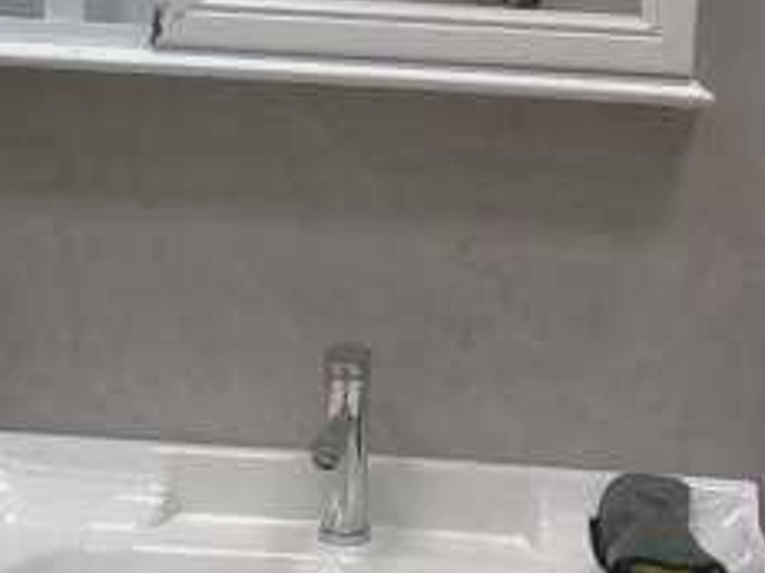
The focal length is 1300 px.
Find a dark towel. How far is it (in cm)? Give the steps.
Location: (644, 548)
Edge pixels: (597, 559), (690, 525)
Span in pixels = sqrt((690 - 597)**2 + (559 - 525)**2) = 99 px
Physical span ~ 8.9 cm
Depth = focal length * physical span / span in pixels = 1300 * 8.9 / 99 = 116.9 cm
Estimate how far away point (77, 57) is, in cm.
109.1
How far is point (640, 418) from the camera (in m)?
1.25
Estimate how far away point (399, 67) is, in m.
1.09
